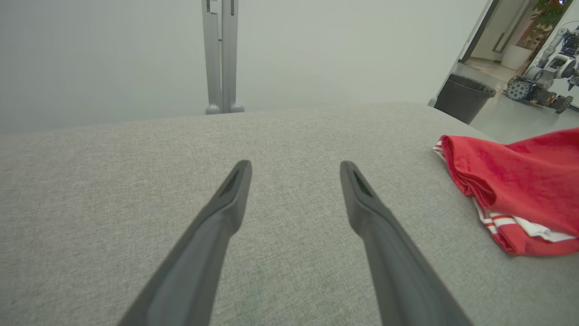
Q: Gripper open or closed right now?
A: open
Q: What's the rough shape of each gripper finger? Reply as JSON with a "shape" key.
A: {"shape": "long and tapered"}
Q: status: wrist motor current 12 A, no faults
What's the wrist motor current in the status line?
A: 12 A
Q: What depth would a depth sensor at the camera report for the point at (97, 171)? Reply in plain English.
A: 20.6 centimeters or so.
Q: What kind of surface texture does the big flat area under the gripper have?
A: fine speckled grey
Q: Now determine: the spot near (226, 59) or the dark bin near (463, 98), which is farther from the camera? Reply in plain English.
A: The dark bin is further.
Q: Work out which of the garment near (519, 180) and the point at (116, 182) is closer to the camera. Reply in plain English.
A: The point at (116, 182) is nearer the lens.
